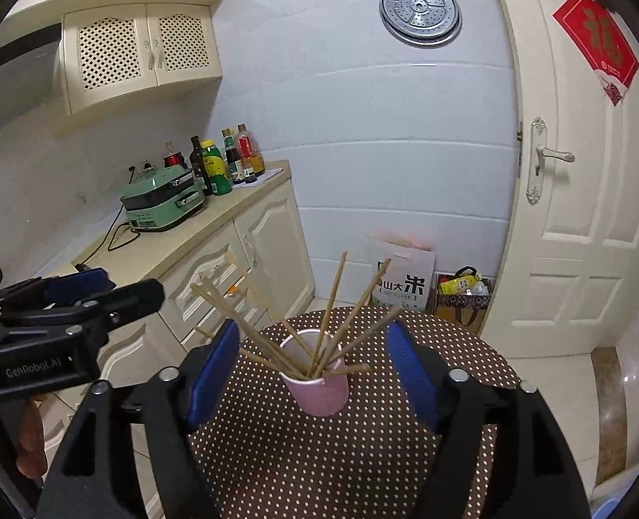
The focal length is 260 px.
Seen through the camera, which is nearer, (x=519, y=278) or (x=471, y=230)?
(x=519, y=278)

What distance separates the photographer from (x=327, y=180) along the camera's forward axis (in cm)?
101.0

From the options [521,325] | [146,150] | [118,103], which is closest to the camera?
[118,103]

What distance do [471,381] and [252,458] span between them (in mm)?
312

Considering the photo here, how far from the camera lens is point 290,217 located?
1.115 m

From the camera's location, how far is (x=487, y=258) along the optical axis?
0.892 meters

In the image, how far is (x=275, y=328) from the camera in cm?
44.6

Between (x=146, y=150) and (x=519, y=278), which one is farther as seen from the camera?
(x=146, y=150)

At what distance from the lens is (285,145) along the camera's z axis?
3.251ft

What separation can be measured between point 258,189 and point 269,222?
0.143 meters

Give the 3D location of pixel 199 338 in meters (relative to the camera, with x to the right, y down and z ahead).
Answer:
(-0.370, 0.247, 0.714)

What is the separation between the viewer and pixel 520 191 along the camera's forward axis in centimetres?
52.0

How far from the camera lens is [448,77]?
59.5cm

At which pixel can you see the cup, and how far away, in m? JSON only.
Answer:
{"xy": [318, 389], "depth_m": 0.252}

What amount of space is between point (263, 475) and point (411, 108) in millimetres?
981

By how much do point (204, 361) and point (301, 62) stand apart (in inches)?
39.73

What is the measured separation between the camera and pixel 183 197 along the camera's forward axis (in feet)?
2.400

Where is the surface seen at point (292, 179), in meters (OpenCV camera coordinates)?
(-0.113, -0.344, 1.076)
